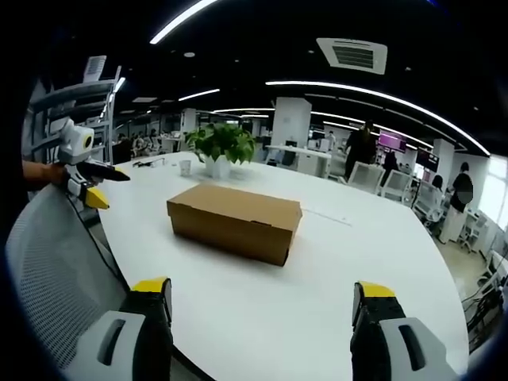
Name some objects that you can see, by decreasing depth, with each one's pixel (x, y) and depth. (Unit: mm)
computer monitor: [316, 135], 5656 mm
white desk: [167, 143], 4780 mm
white desk: [325, 158], 2983 mm
white office chair: [337, 166], 2942 mm
computer monitor: [395, 141], 2356 mm
white office chair: [396, 186], 2019 mm
white office chair: [365, 177], 1822 mm
clear cup: [185, 166], 851 mm
green potted plant: [217, 146], 740 mm
brown cardboard box: [259, 227], 308 mm
white desk: [236, 318], 212 mm

